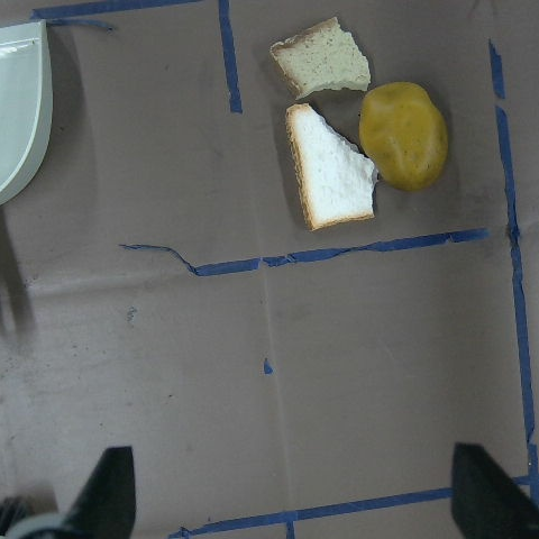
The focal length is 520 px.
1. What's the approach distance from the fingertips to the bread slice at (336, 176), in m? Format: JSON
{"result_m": 0.307}
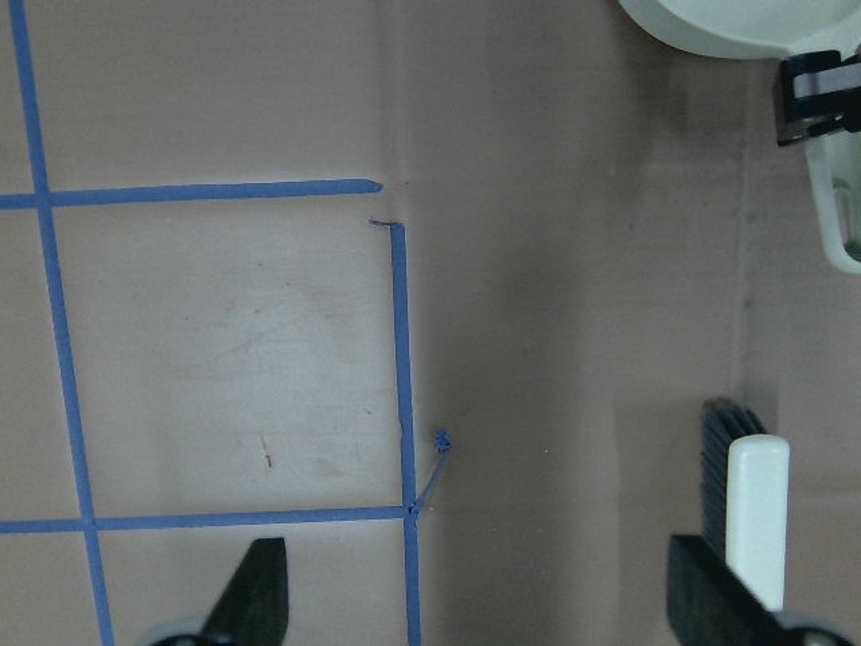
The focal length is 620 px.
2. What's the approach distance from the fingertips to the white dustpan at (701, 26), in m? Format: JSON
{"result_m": 0.238}
